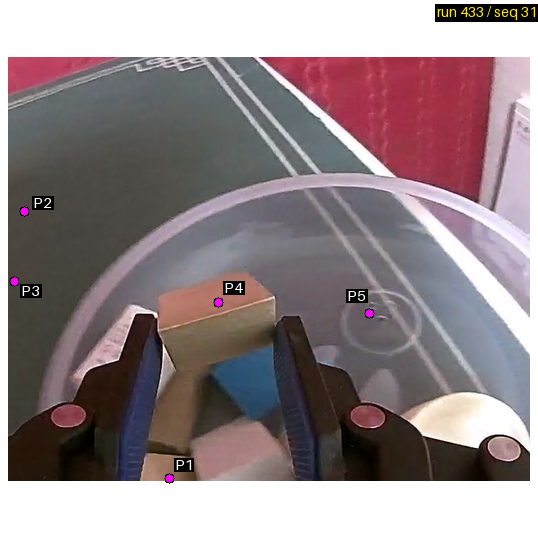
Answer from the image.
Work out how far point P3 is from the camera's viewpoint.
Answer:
25.6 centimeters
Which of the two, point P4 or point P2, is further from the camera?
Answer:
point P2
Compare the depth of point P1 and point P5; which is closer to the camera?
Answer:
point P1
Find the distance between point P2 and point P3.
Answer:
7.3 centimeters
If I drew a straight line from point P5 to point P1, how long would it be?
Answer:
11.8 centimeters
